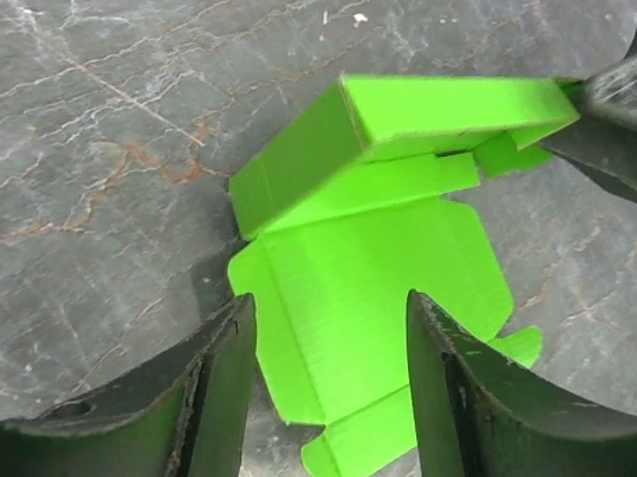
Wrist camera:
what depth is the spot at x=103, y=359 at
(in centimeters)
19.5 cm, roughly.

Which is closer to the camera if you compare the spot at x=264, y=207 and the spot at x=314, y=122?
The nearer one is the spot at x=314, y=122.

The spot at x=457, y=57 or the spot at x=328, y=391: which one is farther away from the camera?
That's the spot at x=457, y=57.

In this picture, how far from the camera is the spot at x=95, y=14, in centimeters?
Depth: 21.8 cm.

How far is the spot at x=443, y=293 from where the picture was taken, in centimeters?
Depth: 25.1 cm.

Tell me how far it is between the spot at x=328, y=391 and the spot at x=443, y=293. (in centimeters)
Close to 7.9 cm.

